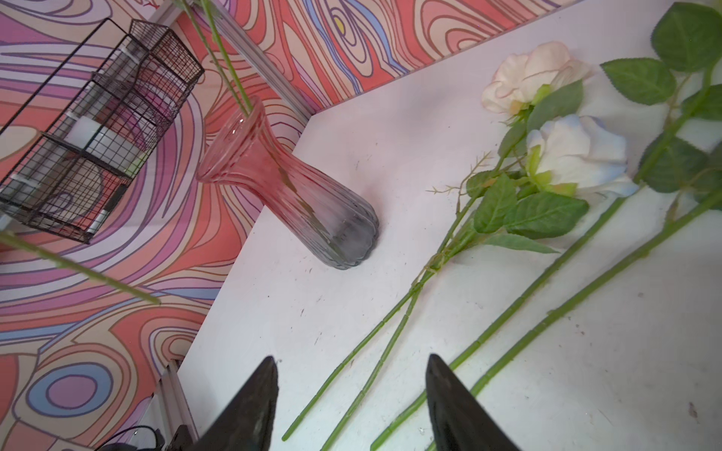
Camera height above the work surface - 0.255 metres
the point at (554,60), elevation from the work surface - 0.046 metres
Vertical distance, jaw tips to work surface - 0.173 metres
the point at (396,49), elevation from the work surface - 0.034 metres
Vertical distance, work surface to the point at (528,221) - 0.024 metres
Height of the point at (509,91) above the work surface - 0.040 metres
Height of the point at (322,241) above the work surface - 0.075 metres
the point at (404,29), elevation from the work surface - 0.057 metres
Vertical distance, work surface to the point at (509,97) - 0.035 metres
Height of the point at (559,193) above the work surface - 0.030 metres
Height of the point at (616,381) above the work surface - 0.000 metres
